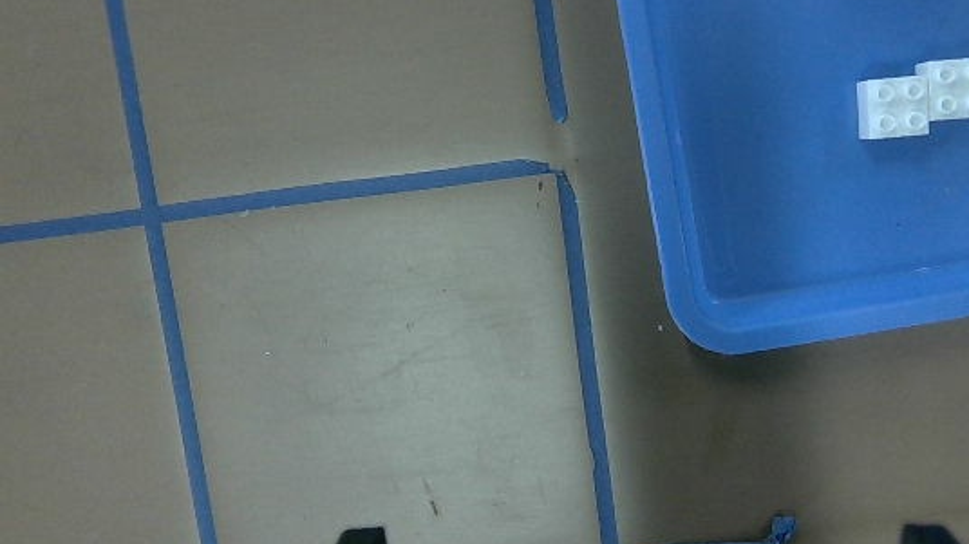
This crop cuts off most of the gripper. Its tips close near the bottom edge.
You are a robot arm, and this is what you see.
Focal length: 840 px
How far would my fingertips travel in a straight line to get to the white block seen at column 893, row 103? ~0.353m.
